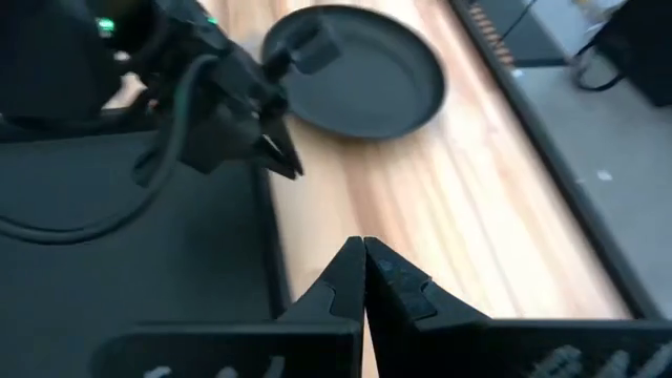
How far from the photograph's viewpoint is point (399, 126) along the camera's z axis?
44.7cm

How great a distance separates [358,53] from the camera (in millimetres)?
507

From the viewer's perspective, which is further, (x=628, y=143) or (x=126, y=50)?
(x=628, y=143)

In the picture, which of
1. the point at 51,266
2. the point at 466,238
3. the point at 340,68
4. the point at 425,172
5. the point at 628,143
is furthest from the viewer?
the point at 628,143

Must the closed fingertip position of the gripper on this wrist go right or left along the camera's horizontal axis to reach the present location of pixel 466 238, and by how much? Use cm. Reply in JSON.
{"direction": "right", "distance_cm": 14.4}

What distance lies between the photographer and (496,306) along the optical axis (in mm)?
361

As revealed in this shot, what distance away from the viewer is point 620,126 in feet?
6.174

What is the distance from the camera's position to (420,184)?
16.45 inches

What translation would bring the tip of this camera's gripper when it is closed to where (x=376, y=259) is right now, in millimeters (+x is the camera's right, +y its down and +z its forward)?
(0, -1, -21)

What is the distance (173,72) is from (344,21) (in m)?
0.379

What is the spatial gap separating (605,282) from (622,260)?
36 millimetres

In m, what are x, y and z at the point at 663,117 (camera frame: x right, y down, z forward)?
(1.943, -0.444, 1.983)

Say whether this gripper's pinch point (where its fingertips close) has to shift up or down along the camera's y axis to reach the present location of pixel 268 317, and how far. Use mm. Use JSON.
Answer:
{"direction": "down", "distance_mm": 97}

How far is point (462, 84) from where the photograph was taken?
51.9cm

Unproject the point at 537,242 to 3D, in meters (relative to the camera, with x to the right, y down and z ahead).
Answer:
(0.246, 0.060, 0.408)

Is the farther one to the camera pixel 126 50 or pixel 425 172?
pixel 425 172

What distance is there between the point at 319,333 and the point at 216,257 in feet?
1.054

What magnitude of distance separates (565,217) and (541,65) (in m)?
2.022

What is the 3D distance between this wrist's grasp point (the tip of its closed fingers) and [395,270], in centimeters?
2.9

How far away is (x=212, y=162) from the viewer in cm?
25.2

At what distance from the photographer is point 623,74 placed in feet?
6.372

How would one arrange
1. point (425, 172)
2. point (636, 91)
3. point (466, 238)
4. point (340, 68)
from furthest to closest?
point (636, 91) → point (340, 68) → point (425, 172) → point (466, 238)

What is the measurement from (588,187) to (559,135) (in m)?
0.307

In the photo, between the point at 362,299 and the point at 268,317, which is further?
the point at 268,317

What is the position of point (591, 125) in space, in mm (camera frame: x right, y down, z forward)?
(1420, -368, 1847)

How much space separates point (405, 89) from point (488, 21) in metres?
2.084

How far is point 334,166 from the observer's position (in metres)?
0.410
